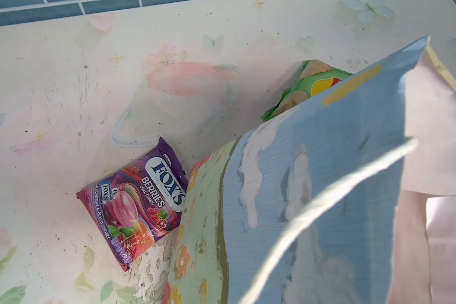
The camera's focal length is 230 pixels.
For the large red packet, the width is one hundred forty-five millimetres.
